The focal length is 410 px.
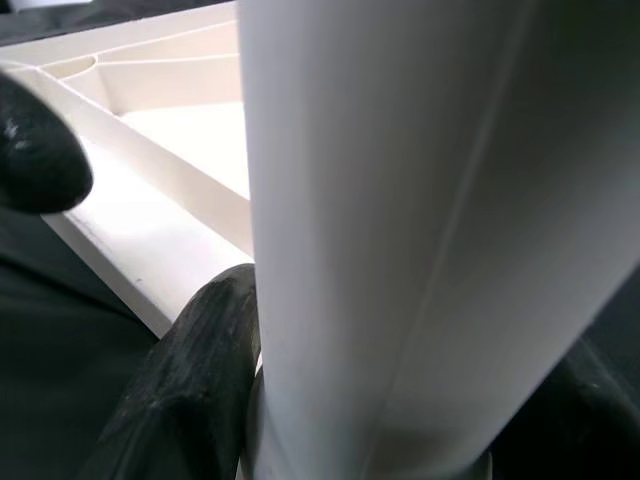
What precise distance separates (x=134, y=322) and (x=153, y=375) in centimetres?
9.4

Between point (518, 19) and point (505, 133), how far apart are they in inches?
0.40

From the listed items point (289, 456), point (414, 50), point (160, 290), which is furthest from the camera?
point (160, 290)

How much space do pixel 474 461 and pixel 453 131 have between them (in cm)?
5.0

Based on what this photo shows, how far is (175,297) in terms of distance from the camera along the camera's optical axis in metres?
0.142

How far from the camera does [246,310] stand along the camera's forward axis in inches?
2.71

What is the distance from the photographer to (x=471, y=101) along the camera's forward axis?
3.9 cm

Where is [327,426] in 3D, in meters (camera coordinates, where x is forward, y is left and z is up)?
(0.056, -0.001, -0.027)

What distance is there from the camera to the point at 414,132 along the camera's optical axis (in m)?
0.041

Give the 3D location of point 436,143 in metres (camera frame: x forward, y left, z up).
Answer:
(0.042, -0.012, 0.009)

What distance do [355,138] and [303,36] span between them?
0.011m

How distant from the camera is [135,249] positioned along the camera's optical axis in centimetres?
16.2

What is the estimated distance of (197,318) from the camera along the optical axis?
0.217ft

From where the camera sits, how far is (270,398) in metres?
0.062

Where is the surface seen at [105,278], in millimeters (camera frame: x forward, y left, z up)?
(155, 83, -17)

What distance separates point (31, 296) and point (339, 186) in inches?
5.96

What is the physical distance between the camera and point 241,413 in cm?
6.4

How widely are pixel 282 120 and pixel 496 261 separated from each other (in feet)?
0.098

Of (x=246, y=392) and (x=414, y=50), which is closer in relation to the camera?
(x=414, y=50)

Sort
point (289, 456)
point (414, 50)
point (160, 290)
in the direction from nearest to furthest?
1. point (414, 50)
2. point (289, 456)
3. point (160, 290)

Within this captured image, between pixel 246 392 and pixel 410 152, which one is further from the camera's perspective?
pixel 246 392

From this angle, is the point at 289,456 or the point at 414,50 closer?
the point at 414,50

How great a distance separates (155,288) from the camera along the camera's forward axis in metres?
0.146
